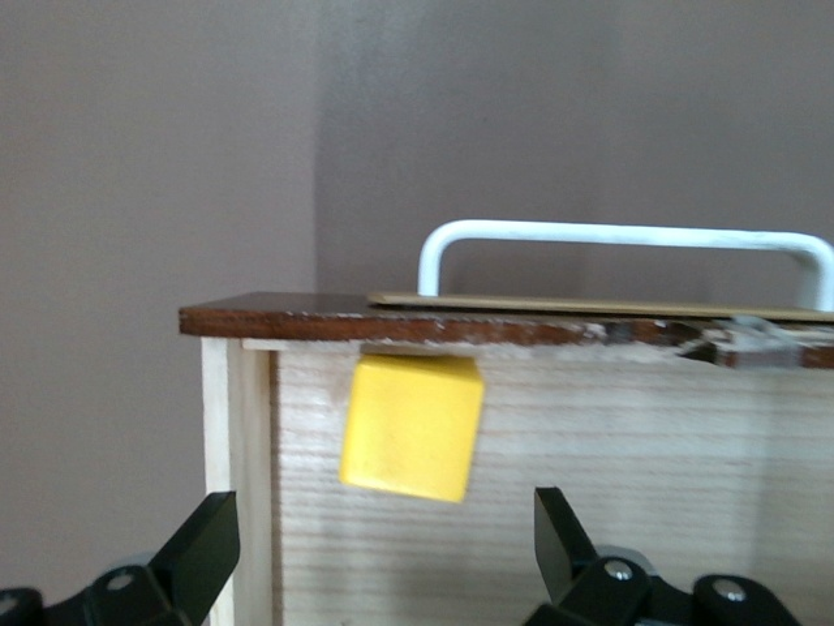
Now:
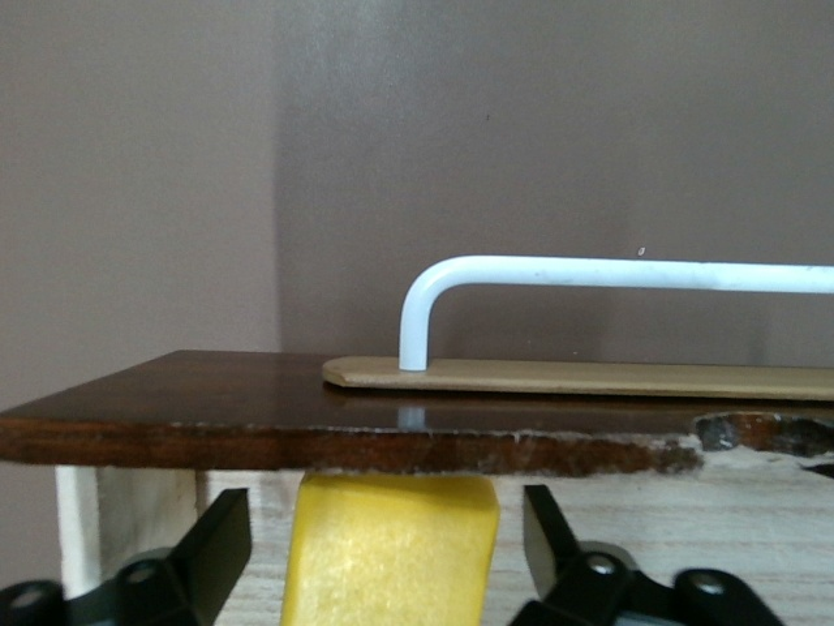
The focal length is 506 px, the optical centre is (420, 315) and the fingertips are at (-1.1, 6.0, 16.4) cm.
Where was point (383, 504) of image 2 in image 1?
[410, 373]
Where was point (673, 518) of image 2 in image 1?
[612, 415]
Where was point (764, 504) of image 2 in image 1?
[678, 405]
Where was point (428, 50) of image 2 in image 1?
[438, 65]
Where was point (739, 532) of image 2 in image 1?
[660, 426]
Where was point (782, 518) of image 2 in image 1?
[691, 416]
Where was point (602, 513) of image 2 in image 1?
[561, 410]
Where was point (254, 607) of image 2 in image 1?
[310, 477]
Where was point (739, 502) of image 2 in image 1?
[660, 404]
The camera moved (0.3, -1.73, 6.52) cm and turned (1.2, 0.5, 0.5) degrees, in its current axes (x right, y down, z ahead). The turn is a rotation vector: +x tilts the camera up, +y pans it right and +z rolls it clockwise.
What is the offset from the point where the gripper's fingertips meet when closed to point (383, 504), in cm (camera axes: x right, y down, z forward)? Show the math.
Same point in image 1: (410, 373)
Lens distortion: small
Corrected for the turn = (410, 373) rotated by (-1.2, -0.5, -0.5) degrees = (406, 384)
Parallax in y = 384 - 504 = -120 px
Pixels from centre = 384 - 315 = 69 px
Depth = (focal length * move down - pixels from centre * move ahead) / parallax = (506 * (-1.73) - 69 * 6.52) / (-120) = (-875.38 - 449.88) / (-120) = -1325.26 / (-120) = 11.0 cm
Right of the camera = (x - centre x) * depth / focal length = (383 - 420) * 11.0 / 506 = -0.8 cm
Down from the camera = (y - centre y) * depth / focal length = (504 - 315) * 11.0 / 506 = 4.1 cm
From the fingertips = (right, down, depth) - fingertips = (-0.8, 4.1, 11.0) - (-1.1, 6.0, 16.4) = (0.3, -1.9, -5.4) cm
Between the fingers? no
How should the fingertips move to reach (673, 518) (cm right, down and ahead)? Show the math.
Same point in image 1: (612, 415)
Lens distortion: small
Corrected for the turn = (612, 415) rotated by (-1.2, -0.5, -0.5) degrees = (609, 424)
Parallax in y = 424 - 518 = -94 px
Pixels from centre = 424 - 315 = 109 px
Depth = (focal length * move down - pixels from centre * move ahead) / parallax = (506 * (-1.73) - 109 * 6.52) / (-94) = (-875.38 - 710.68) / (-94) = -1586.06 / (-94) = 16.9 cm
Right of the camera = (x - centre x) * depth / focal length = (673 - 420) * 16.9 / 506 = 8.4 cm
Down from the camera = (y - centre y) * depth / focal length = (518 - 315) * 16.9 / 506 = 6.8 cm
From the fingertips = (right, down, depth) - fingertips = (8.4, 6.8, 16.9) - (-1.1, 6.0, 16.4) = (9.5, 0.8, 0.5) cm
Between the fingers? no
